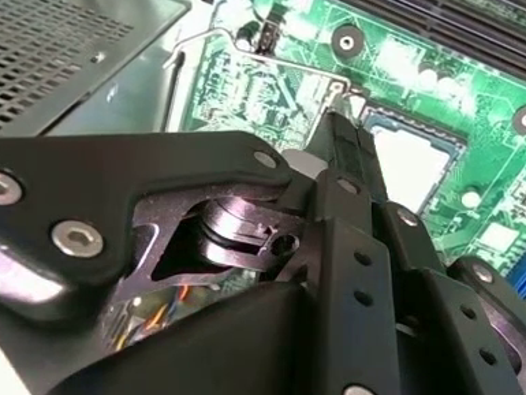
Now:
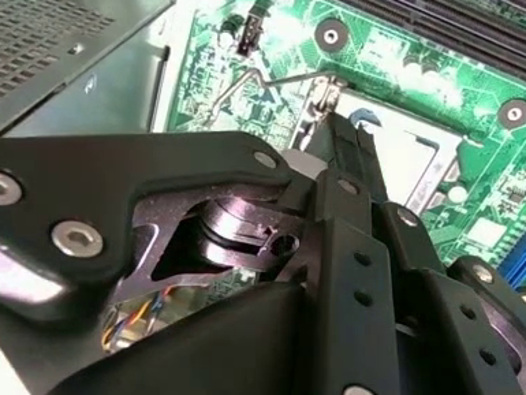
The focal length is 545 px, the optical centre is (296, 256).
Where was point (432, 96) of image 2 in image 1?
[447, 102]
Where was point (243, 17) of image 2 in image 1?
[260, 23]
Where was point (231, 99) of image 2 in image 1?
[246, 104]
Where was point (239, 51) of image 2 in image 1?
[255, 57]
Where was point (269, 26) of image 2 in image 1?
[285, 33]
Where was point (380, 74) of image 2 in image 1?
[395, 80]
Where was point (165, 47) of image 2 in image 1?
[181, 52]
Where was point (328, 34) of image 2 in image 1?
[344, 41]
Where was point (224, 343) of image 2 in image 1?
on the gripper
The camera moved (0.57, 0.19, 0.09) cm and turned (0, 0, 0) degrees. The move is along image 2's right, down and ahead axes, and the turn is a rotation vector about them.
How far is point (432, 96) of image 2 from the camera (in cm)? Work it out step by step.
Match in image 1: (447, 102)
Lens distortion: small
Corrected for the turn = (447, 102) rotated by (0, 0, 0) degrees = (447, 102)
Parallax in x = 447 - 432 = 15 px
Pixels from centre = 447 - 296 = 151 px
Depth = (focal length · move right - pixels from centre · move ahead) / parallax = (545 · 0.57 - 151 · 0.09) / 15 = (310.65 - 13.59) / 15 = 297.06 / 15 = 19.8 cm
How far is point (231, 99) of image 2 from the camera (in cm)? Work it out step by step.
Match in image 1: (246, 104)
Lens distortion: small
Corrected for the turn = (246, 104) rotated by (0, 0, 0) degrees = (246, 104)
Parallax in x = 246 - 231 = 15 px
Pixels from centre = 246 - 296 = -50 px
Depth = (focal length · move right - pixels from centre · move ahead) / parallax = (545 · 0.57 - (-50) · 0.09) / 15 = (310.65 - (-4.5)) / 15 = 315.15 / 15 = 21.0 cm
